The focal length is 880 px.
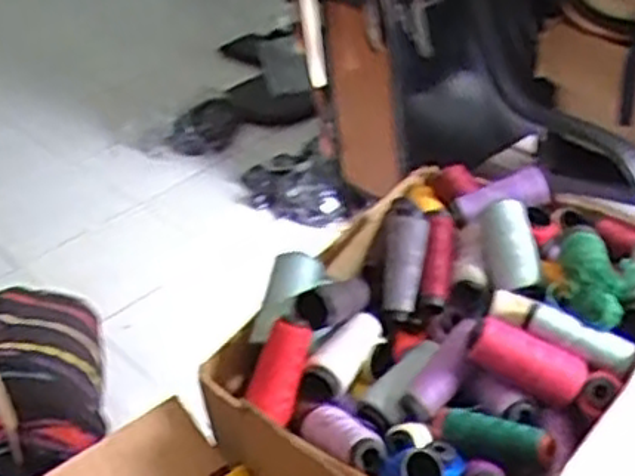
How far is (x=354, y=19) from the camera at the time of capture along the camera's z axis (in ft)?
7.268

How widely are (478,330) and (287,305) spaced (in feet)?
0.630

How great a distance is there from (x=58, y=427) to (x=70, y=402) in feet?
0.237

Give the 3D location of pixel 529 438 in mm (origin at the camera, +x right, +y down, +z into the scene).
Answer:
(199, 188, 825)

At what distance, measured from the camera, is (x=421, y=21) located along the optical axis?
2060 mm

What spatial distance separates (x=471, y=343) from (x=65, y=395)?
1040mm

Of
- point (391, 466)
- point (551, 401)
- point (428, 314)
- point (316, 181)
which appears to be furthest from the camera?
point (316, 181)

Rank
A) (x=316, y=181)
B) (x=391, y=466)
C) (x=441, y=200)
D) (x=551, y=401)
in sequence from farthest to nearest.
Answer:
(x=316, y=181)
(x=441, y=200)
(x=551, y=401)
(x=391, y=466)

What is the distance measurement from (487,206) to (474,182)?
95 mm

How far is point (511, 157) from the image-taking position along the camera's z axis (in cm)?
251.2

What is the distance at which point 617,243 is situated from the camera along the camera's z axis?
95.3cm

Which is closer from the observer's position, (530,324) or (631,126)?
(530,324)

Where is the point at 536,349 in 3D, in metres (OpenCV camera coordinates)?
(0.211, 0.107, 0.845)

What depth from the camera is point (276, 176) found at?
267.2 cm

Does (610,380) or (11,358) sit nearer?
(610,380)

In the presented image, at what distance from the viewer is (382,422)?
86.8cm

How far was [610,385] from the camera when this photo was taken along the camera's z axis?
814 millimetres

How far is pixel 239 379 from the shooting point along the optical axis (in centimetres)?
91.2

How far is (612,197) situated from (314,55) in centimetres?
80.2

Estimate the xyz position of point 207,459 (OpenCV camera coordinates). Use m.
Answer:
(-0.109, 0.220, 0.881)

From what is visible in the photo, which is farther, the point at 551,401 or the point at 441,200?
the point at 441,200

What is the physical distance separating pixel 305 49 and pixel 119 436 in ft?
5.052

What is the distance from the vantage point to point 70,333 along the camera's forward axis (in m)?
1.877
